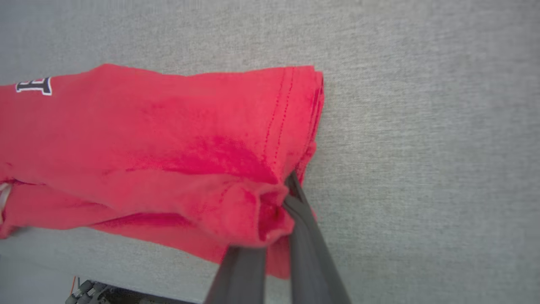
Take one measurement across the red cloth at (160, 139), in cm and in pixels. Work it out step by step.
True size ≈ 12.1 cm
Opposite edges: (159, 243), (162, 74)
Apparent size = √((162 − 159)² + (243 − 74)²) = 169 px
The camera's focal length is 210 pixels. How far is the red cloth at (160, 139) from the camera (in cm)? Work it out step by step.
Depth = focal length × true size ÷ apparent size = 210 × 12.1 ÷ 169 = 15.0 cm
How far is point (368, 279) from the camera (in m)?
0.119
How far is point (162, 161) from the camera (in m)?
0.134
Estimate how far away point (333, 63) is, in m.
0.125
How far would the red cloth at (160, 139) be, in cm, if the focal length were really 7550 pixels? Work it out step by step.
Depth = focal length × true size ÷ apparent size = 7550 × 12.1 ÷ 169 = 540.6 cm
